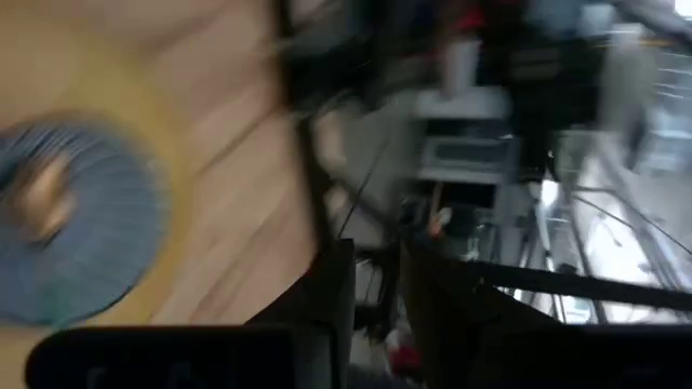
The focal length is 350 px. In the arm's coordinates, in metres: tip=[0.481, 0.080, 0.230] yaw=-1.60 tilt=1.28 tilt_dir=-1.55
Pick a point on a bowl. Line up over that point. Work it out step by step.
Bowl: at (65, 238)
Spot straight below the gripper: left of the picture
Error right in the picture ≈ 0.044 m
Error up in the picture ≈ -0.039 m
Picture right, in the arm's axes = (cos(yaw), sin(yaw)) = (cos(-1.60), sin(-1.60)) = (-0.029, -1.000)
Picture up, in the arm's axes = (-sin(yaw), cos(yaw)) = (1.000, -0.029)
Move = error right × picture right + error up × picture up = 0.044 × (-0.029, -1.000) + (-0.039) × (1.000, -0.029) = (-0.040, -0.043) m
New position = tip + move = (0.481, 0.080) + (-0.040, -0.043) = (0.441, 0.037) m
Distance to move = √((-0.040)² + (-0.043)²) = 0.059 m
Already lined up (within 0.02 m)? 0.059 ≥ 0.02, so no
